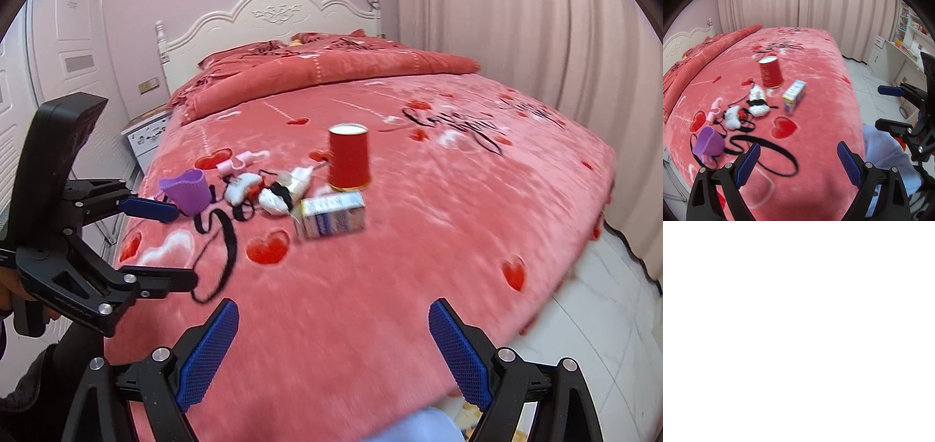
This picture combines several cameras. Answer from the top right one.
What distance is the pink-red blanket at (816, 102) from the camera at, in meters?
0.262 meters
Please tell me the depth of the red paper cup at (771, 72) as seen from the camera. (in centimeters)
25.4 centimeters
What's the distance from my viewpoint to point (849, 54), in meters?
1.506 meters
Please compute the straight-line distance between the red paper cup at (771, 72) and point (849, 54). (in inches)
75.2 inches
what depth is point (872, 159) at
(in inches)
8.2 inches
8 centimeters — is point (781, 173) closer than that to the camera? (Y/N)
N
